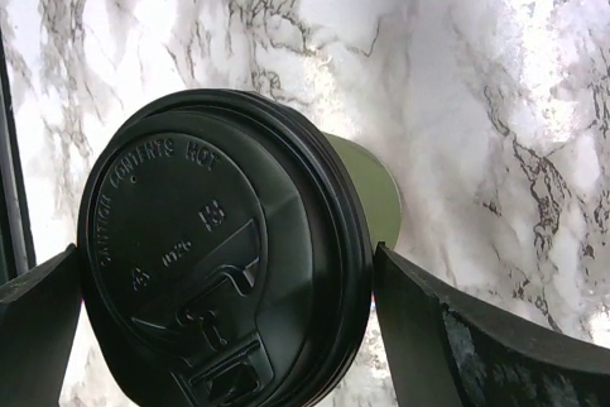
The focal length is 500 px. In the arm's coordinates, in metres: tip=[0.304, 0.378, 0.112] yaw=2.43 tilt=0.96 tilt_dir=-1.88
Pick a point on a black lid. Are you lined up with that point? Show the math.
Black lid: pixel (226, 248)
Going straight down, the gripper lands at: (228, 262)
Error right in the picture ≈ 0.015 m
Error up in the picture ≈ 0.008 m
Picture right, in the arm's axes = (cos(yaw), sin(yaw)) = (cos(2.43), sin(2.43)) = (-0.757, 0.653)
Picture up, in the arm's axes = (-sin(yaw), cos(yaw)) = (-0.653, -0.757)
Move = error right × picture right + error up × picture up = 0.015 × (-0.757, 0.653) + 0.008 × (-0.653, -0.757) = (-0.017, 0.004) m
Goal = tip + move = (0.304, 0.378) + (-0.017, 0.004) = (0.287, 0.382) m
Length of the move = √((-0.017)² + 0.004²) = 0.017 m
Lined up (within 0.02 m)? 0.017 < 0.02, so yes
